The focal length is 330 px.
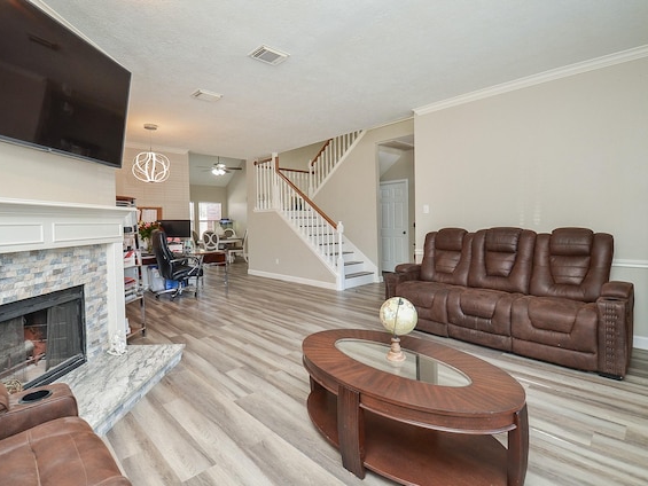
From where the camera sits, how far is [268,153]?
23.6 feet

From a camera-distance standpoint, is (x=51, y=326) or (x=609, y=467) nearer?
(x=609, y=467)

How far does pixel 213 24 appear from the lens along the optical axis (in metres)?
2.56

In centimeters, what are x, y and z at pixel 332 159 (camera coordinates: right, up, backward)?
(16, 176, -704)

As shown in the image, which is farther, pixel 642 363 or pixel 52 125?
pixel 642 363

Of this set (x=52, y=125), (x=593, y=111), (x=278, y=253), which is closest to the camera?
(x=52, y=125)

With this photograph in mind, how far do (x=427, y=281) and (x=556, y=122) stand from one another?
219 cm

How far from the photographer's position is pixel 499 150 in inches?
159

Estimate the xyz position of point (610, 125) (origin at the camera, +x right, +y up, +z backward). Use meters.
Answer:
(2.80, 1.15, -3.31)

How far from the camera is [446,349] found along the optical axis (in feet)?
6.48

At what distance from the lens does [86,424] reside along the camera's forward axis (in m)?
1.31

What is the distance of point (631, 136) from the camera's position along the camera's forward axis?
3.21m

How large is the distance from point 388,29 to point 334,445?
3007 mm

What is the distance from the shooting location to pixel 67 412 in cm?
137

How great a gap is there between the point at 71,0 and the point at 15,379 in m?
2.56

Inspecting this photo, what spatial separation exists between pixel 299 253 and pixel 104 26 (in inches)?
181

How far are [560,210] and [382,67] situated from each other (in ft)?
7.98

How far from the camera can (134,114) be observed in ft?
14.8

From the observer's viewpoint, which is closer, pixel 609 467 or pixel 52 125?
pixel 609 467

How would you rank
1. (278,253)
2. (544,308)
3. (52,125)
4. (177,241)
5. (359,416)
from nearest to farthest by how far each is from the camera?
(359,416), (52,125), (544,308), (177,241), (278,253)

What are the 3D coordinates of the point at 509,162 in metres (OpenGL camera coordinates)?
(2.19, 0.95, -3.96)

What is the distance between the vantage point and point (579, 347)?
2626 millimetres

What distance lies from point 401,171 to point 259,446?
20.5 feet
